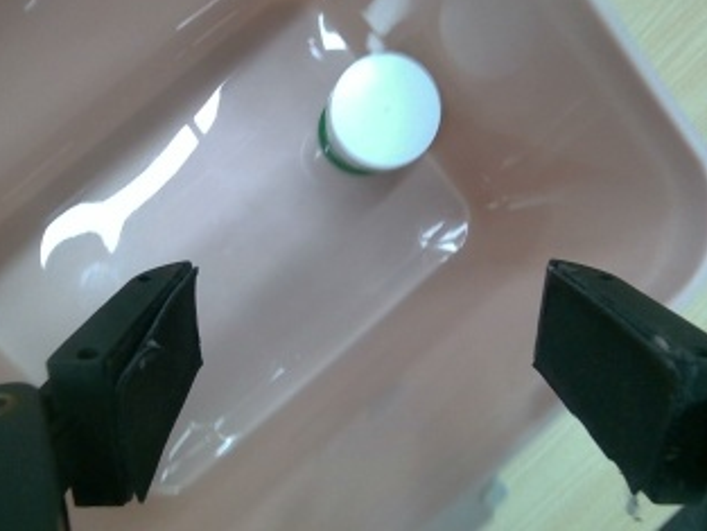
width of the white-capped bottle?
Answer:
1.7 inches
